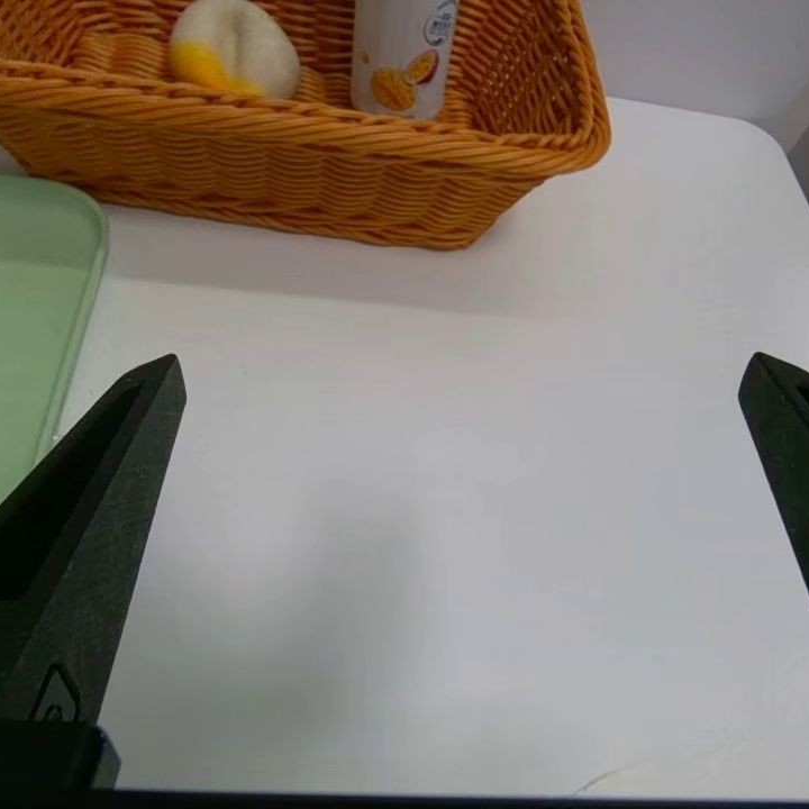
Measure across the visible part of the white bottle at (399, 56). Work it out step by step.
Physical span: about 4.8 cm
Opposite edges: (353, 53), (448, 60)
Span in the image = sqrt((448 - 353)^2 + (60 - 53)^2) = 95 px
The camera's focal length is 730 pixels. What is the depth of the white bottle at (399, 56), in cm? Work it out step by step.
Depth = focal length * physical span / span in the image = 730 * 4.8 / 95 = 36.9 cm
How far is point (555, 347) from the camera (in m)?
0.35
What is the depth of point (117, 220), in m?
0.35
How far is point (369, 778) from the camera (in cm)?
23.4
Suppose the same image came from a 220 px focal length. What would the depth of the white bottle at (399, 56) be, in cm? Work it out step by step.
Depth = focal length * physical span / span in the image = 220 * 4.8 / 95 = 11.1 cm
